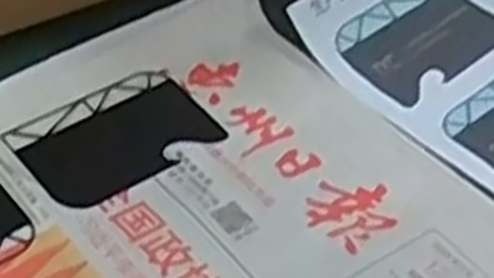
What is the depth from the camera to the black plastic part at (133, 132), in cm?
41.3
